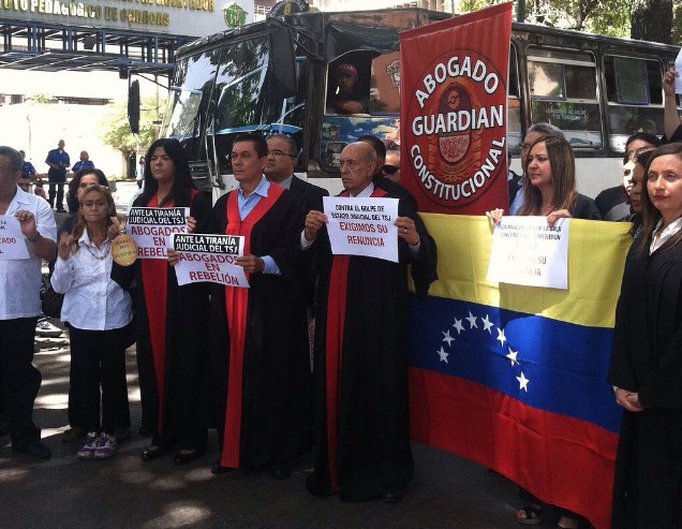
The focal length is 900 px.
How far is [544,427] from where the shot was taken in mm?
4398

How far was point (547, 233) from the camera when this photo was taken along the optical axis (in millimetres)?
4281

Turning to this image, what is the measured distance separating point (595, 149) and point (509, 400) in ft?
19.9

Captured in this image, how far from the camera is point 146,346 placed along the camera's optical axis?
222 inches

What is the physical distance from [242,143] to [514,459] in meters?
2.33

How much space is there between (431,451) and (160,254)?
2116mm

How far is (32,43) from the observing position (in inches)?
943

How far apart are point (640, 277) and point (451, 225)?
4.91ft

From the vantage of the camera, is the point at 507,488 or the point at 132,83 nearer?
the point at 507,488

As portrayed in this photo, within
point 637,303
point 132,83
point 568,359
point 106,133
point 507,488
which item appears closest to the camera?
point 637,303

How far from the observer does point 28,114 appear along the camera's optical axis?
2119 inches

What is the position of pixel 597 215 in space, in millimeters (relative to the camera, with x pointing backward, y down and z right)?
(-4570, -250, 1299)

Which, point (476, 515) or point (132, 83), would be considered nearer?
point (476, 515)

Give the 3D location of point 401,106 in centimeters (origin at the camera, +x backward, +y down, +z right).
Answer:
(-538, -94, 36)

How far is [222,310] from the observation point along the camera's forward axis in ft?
17.5

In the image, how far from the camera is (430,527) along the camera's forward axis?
450cm

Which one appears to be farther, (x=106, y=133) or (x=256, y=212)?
(x=106, y=133)

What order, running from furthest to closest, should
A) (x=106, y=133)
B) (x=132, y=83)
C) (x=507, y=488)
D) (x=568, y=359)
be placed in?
(x=106, y=133), (x=132, y=83), (x=507, y=488), (x=568, y=359)

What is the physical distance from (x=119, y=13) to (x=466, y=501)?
23.5 m

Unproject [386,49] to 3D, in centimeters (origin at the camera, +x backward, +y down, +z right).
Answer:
(-799, -190, 40)

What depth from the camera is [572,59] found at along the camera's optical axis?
978cm

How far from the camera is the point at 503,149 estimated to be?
4703 mm

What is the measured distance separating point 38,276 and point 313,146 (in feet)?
9.42
